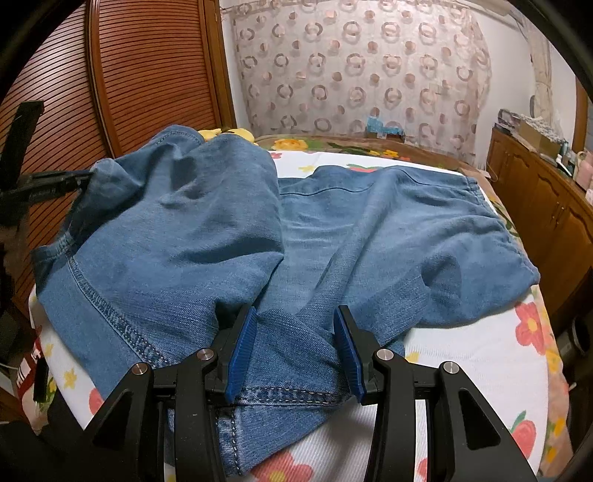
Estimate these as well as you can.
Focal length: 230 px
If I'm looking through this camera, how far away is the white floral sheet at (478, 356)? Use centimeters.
Roughly 11.5 centimeters.
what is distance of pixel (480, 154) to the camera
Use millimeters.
Roughly 1277 millimeters.
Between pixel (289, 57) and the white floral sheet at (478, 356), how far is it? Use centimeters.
Roughly 209.6 centimeters.
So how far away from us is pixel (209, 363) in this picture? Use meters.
Roughly 0.077 meters.
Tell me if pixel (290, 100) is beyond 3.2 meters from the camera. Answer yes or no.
No.
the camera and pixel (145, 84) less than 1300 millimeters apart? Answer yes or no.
Yes.
